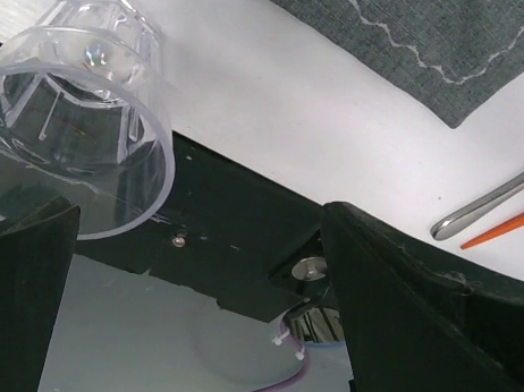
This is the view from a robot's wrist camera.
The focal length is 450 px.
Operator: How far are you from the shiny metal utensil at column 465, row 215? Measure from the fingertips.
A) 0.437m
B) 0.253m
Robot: B
